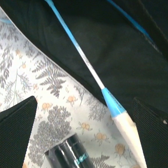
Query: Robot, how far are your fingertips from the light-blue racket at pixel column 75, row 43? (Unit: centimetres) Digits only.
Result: 22.3
